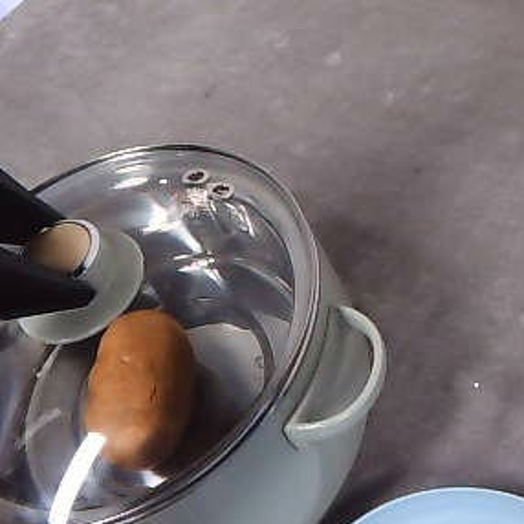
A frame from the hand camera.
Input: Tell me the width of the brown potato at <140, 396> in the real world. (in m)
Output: 0.059
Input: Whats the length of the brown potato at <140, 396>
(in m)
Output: 0.087
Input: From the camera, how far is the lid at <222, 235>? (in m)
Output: 0.515
